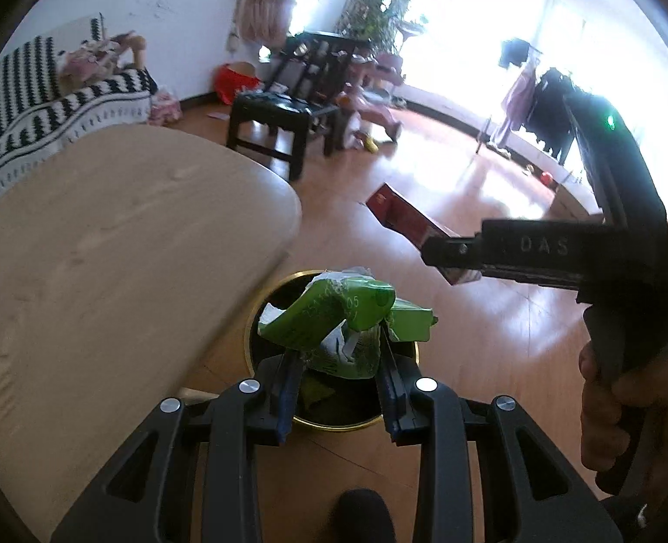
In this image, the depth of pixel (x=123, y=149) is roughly 10 in.
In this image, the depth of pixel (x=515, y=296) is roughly 34 in.
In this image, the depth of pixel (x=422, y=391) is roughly 3 in.
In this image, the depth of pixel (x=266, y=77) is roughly 75 in.
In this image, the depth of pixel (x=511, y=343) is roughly 28 in.
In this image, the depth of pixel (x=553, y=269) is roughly 3 in.
